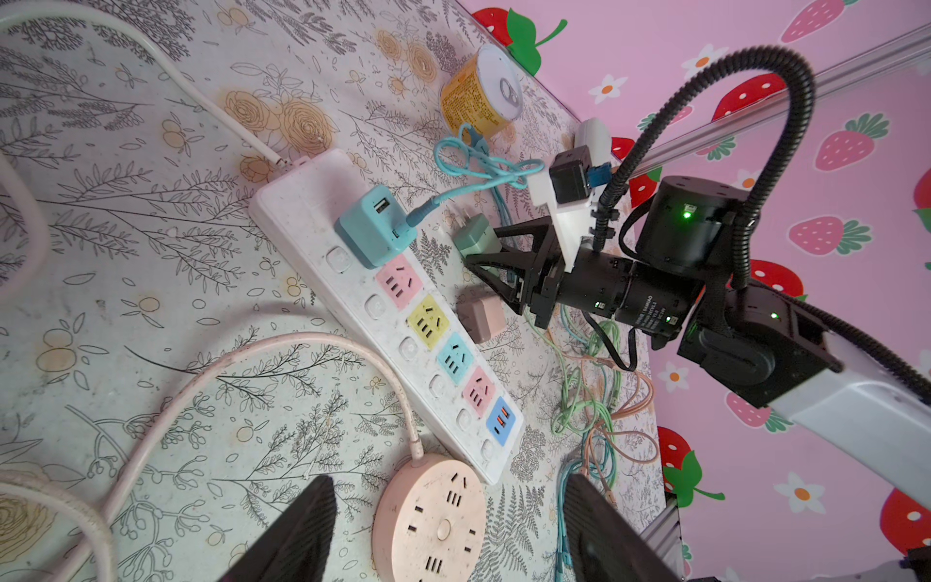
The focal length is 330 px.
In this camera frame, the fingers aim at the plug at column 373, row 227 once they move up.
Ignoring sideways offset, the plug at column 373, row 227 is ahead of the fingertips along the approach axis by 14.5 cm.
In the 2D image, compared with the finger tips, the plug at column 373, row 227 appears higher.
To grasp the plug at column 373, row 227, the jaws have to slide left.
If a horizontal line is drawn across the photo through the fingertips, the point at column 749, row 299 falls above it.
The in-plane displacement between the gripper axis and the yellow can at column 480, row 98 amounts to 3.4 cm to the right and 11.6 cm up.
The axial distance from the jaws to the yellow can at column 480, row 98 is 32.4 cm.
